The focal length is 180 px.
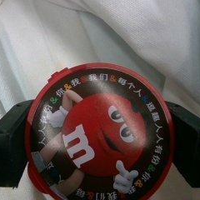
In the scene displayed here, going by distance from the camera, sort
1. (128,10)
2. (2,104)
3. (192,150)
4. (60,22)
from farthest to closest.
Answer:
(60,22) → (2,104) → (128,10) → (192,150)

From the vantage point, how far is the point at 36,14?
0.528 feet

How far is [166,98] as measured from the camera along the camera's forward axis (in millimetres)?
149

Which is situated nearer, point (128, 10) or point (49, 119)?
point (49, 119)

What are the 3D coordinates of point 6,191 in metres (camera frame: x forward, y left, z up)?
(0.118, 0.065, -0.063)

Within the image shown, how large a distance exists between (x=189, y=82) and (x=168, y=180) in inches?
3.12

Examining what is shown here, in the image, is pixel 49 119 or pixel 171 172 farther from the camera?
pixel 171 172

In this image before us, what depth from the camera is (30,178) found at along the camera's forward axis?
0.07m

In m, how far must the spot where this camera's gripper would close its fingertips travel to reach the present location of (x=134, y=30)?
0.06

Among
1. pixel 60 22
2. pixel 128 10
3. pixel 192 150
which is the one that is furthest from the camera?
pixel 60 22

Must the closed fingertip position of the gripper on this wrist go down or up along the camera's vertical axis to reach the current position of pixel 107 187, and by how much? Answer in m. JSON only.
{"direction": "down", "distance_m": 0.029}

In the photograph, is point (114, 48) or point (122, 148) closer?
point (122, 148)

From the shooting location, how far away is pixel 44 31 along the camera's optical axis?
159 millimetres

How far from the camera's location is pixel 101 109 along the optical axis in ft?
0.25

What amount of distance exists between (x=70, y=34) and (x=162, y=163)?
0.13 meters

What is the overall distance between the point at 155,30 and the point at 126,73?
46 millimetres

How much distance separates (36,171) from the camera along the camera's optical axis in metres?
0.07

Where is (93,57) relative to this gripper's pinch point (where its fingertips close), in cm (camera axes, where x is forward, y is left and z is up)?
(4.8, 0.2, 4.4)

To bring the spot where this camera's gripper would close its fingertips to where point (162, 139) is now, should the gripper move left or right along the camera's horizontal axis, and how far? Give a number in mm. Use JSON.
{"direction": "right", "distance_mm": 30}

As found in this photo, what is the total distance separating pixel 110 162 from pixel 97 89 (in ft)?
0.10

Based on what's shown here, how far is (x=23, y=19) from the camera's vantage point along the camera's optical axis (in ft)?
0.52

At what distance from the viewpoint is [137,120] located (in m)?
0.08

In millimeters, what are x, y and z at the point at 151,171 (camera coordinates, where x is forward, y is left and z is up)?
(77, -21, -29)

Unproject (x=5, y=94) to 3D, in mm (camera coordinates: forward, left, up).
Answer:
(135, 75, 4)

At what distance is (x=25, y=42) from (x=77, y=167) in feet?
0.42

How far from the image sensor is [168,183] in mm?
143

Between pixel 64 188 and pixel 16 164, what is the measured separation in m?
0.02
